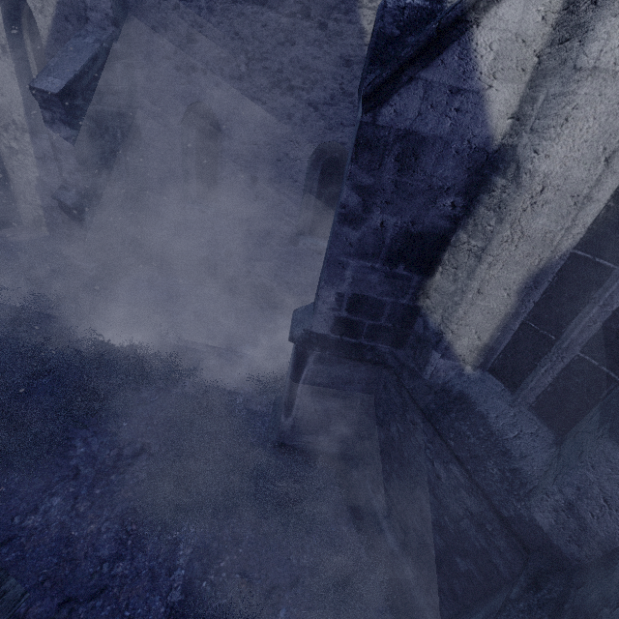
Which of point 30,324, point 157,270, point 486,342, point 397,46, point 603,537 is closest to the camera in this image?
point 603,537

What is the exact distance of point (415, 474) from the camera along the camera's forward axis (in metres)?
3.40

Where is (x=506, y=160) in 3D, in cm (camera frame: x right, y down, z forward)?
(152, -115, 238)

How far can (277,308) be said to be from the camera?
7.95 m

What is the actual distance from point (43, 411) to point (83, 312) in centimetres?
221

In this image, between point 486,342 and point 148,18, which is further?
point 148,18

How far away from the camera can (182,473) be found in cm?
422

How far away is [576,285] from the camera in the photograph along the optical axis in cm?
234

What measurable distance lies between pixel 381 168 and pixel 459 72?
81cm

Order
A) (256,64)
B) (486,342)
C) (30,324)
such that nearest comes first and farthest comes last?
(486,342) → (256,64) → (30,324)

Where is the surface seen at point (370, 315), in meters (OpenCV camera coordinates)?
(0.69, 0.07, 3.50)

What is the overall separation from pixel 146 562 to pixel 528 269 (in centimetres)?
502

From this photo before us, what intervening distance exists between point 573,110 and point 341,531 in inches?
198

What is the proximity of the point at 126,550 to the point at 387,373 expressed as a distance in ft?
12.2

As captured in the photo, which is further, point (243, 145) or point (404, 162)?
point (243, 145)

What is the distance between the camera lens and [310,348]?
3.64 metres

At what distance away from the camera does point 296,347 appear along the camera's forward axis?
3775 millimetres

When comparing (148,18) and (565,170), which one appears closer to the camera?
(565,170)

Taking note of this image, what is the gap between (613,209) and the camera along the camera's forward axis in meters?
2.13

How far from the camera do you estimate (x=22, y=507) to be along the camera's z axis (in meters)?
3.78

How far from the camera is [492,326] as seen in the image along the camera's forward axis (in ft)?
9.34

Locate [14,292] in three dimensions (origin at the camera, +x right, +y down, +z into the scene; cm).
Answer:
(-629, -36, 661)

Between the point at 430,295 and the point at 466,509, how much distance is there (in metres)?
1.99
